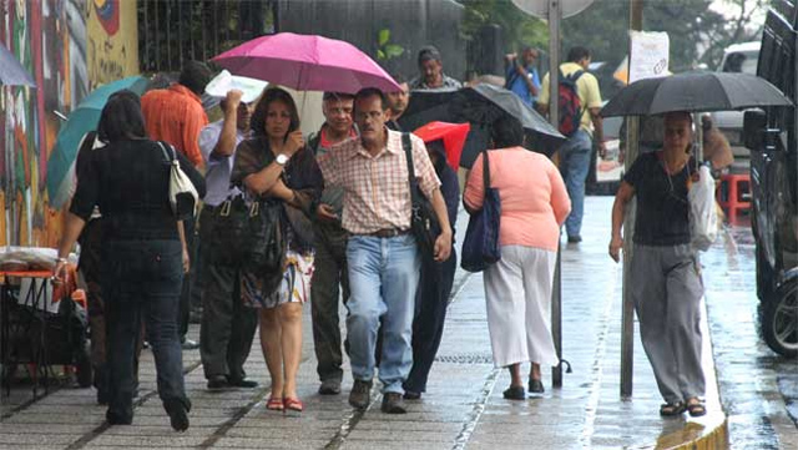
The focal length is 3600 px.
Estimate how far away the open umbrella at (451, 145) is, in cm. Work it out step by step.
Opposite edges: (412, 132), (469, 132)
True size ≈ 31.4 cm
Apparent size = 469 - 412 = 57 px
Depth = focal length × true size / apparent size = 3600 × 31.4 / 57 = 1983.2 cm
